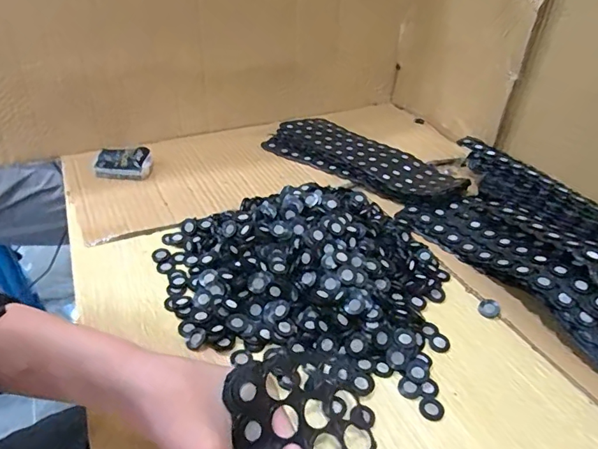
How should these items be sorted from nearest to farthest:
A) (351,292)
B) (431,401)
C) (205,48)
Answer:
(431,401), (351,292), (205,48)

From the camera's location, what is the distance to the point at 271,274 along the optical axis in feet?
1.400

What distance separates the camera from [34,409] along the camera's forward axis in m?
0.508

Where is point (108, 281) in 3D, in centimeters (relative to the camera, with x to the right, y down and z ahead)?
(-18.7, 5.6, 44.5)

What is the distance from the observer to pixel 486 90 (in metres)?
0.688

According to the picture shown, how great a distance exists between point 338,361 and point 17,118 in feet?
1.682

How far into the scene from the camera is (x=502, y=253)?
48.0 centimetres

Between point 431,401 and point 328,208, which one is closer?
point 431,401

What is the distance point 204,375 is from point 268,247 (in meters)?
0.188

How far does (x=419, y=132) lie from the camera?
30.20 inches

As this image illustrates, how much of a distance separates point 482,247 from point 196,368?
34.8 centimetres

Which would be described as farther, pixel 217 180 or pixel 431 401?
pixel 217 180

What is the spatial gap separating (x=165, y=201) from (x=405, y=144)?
1.252 feet

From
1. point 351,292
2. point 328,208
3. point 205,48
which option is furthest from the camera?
point 205,48

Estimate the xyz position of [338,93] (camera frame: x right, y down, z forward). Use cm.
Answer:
(7.2, -23.9, 82.9)

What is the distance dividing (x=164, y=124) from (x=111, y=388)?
0.482 meters

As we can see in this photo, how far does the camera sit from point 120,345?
0.282 m

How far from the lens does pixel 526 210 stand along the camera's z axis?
0.537 m

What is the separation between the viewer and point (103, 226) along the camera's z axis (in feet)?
1.671

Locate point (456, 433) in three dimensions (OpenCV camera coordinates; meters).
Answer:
(0.117, 0.155, 0.337)

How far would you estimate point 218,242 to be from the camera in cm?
47.8

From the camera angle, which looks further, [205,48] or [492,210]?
[205,48]

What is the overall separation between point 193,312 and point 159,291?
2.08 inches
